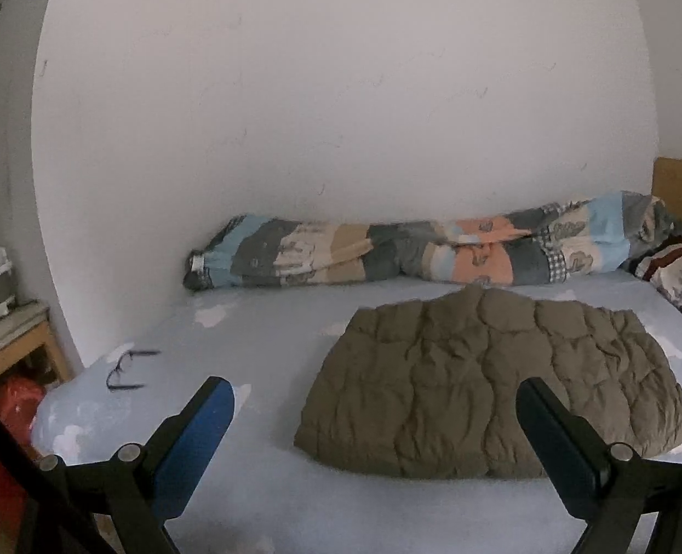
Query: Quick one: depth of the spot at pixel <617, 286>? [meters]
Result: 0.745
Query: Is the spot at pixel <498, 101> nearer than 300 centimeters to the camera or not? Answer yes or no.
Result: Yes.
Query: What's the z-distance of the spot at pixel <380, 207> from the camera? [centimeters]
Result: 141.0
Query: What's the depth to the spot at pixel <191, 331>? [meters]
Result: 0.804
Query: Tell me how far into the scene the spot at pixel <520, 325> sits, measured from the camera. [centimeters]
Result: 42.4
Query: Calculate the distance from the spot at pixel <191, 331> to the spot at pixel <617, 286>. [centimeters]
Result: 119.8
